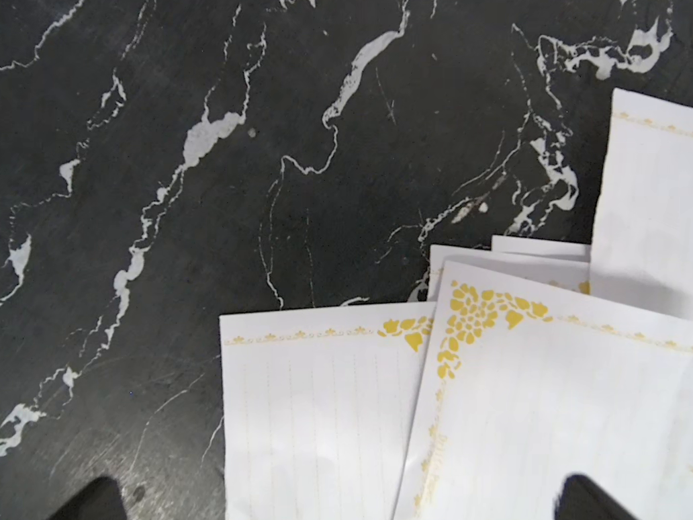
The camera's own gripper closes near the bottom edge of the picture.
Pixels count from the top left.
What's the camera's distance to the stationery paper seen at 322,371? Use a full sentence.
Answer:
Along the camera's viewing axis, the stationery paper seen at 322,371 is 17.3 cm out.
How far must I translate sideways so my jaws align with the stationery paper seen at 322,371? Use a full sentence.
Answer:
The sideways correction needed to align the end effector with the stationery paper seen at 322,371 is 0.7 cm left.
